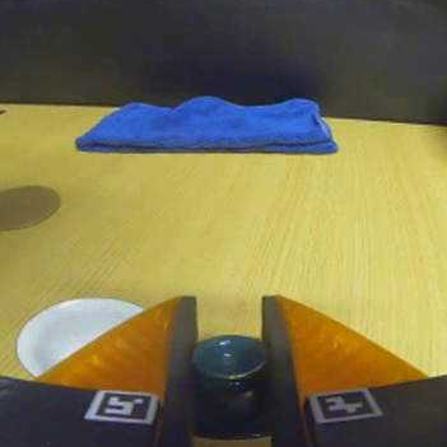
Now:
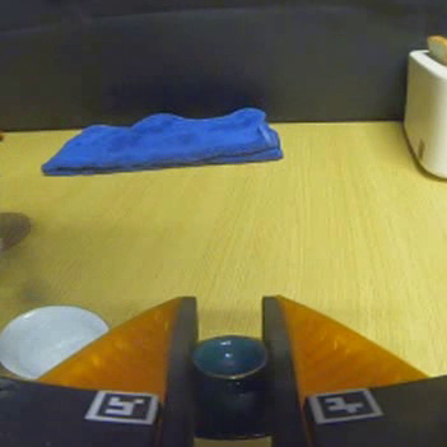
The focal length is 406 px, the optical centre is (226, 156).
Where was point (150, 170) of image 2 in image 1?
[198, 152]
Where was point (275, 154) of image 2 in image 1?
[330, 147]
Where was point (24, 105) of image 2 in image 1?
[65, 75]
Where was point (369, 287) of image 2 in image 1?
[436, 291]
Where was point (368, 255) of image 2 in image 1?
[433, 258]
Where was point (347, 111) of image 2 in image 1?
[402, 111]
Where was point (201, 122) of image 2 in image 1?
[254, 109]
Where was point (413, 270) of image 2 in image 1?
out of view
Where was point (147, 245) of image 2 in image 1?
[195, 229]
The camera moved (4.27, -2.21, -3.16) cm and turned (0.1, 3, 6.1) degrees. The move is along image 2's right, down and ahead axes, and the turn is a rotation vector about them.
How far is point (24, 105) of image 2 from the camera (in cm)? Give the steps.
Same point in image 1: (65, 75)
Lens distortion: too large to triangulate
Estimated depth: about 71.4 cm
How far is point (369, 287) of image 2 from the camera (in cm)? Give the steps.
Same point in image 1: (436, 291)
Lens distortion: too large to triangulate
Estimated depth: about 32.3 cm
